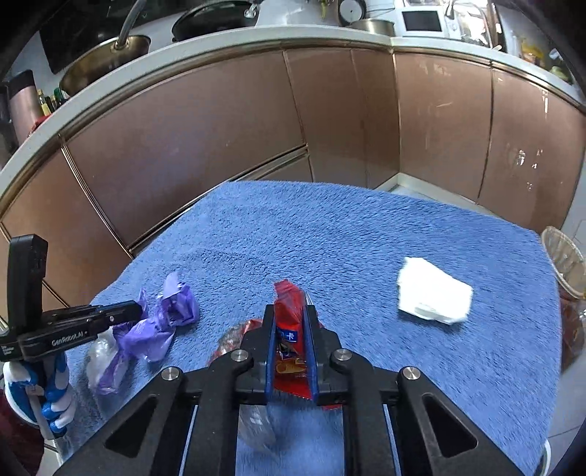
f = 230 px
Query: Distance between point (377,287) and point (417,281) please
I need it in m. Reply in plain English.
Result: approx 0.04m
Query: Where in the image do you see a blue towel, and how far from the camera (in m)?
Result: (366,234), 0.24m
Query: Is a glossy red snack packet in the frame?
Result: yes
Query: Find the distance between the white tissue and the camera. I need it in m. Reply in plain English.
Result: That's 0.15m.
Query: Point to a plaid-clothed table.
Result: I don't see a plaid-clothed table.
